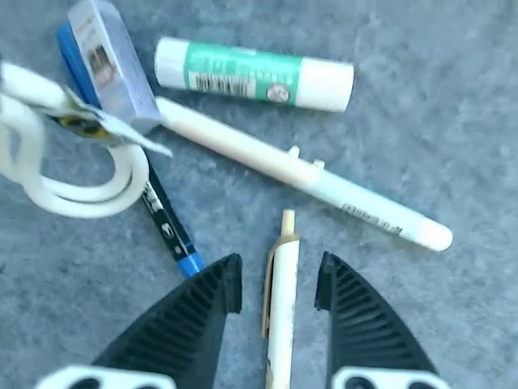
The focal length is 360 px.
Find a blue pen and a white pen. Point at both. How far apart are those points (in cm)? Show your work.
Blue pen: pixel (170, 227), depth ≈ 15.7 cm
White pen: pixel (236, 145), depth ≈ 15.7 cm
Offset across the image ≈ 4.5 cm
Depth offset = 15.7 − 15.7 = 0.0 cm
Total distance = √(offset across the image² + depth offset²) = √(4.5² + 0.0²) = 4.5 cm
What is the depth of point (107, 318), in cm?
16.7
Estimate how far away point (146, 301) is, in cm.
16.7
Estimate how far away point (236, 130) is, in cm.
16.0
